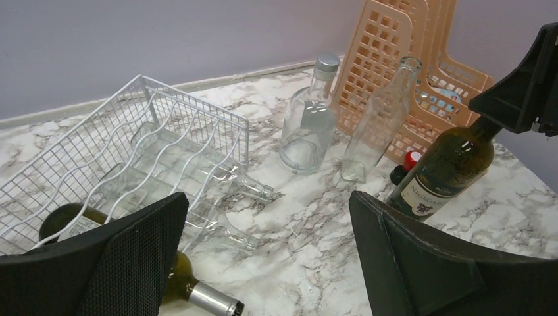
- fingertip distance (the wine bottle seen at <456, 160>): 12.9 inches
